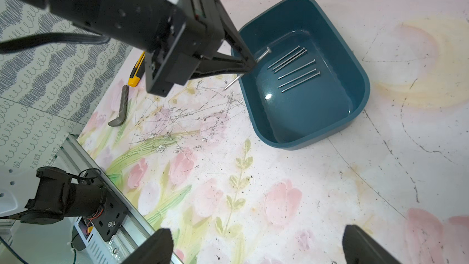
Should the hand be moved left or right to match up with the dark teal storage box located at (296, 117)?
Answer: Right for the dark teal storage box located at (296, 117).
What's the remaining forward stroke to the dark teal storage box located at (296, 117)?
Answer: About 23.9 cm.
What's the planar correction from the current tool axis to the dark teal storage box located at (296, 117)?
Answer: The sideways and vertical offset from the gripper's axis to the dark teal storage box located at (296, 117) is 6.8 cm right and 4.1 cm down.
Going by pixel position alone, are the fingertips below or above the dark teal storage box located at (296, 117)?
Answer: In the picture, the fingertips are below the dark teal storage box located at (296, 117).
